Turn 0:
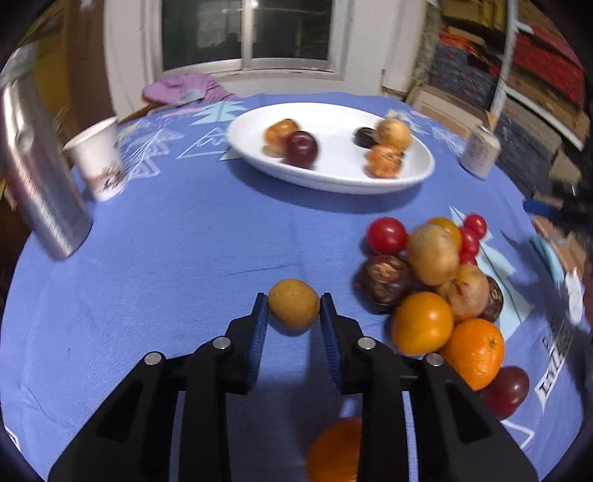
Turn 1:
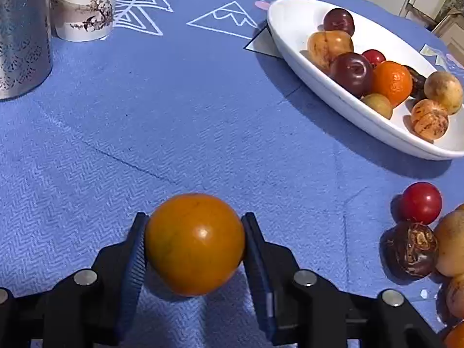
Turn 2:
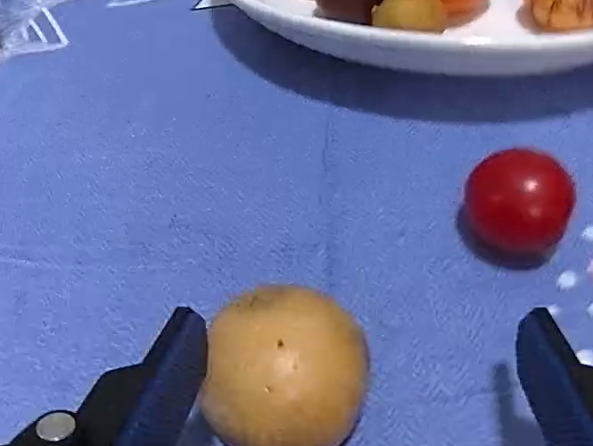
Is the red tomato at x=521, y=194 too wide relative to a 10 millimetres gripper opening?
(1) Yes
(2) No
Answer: 1
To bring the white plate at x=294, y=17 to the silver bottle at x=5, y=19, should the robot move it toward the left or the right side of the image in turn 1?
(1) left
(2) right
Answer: 1
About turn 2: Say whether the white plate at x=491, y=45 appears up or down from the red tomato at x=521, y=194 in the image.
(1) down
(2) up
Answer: 2
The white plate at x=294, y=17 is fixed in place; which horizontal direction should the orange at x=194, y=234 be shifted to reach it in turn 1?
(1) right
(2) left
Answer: 1
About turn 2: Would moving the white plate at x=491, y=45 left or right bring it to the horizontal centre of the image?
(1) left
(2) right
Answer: 1
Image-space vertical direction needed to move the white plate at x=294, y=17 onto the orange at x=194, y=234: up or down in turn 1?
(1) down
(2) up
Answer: 1
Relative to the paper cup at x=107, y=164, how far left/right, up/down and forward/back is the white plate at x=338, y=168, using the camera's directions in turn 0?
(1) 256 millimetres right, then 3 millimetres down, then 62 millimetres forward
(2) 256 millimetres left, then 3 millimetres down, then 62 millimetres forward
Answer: 1
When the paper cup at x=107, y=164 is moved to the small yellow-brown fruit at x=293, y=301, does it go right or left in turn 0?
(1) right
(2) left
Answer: 1
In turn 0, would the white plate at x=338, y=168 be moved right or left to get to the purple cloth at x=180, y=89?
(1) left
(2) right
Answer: 1
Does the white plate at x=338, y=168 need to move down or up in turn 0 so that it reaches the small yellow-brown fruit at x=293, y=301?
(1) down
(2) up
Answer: 1
